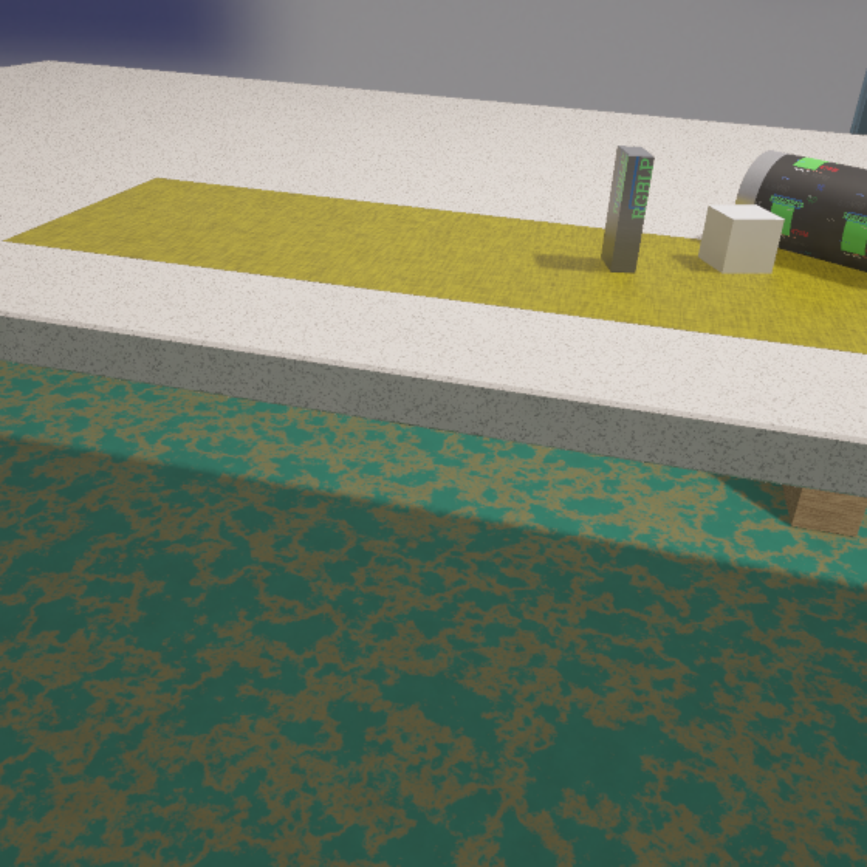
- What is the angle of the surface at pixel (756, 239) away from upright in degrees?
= 0
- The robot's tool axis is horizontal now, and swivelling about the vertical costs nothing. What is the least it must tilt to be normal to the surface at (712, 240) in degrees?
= 0
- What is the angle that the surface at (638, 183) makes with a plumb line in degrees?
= 0
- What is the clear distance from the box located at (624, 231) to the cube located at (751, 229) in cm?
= 5.8
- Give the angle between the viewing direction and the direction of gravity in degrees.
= 62
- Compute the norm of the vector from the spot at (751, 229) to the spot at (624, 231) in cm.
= 8.8
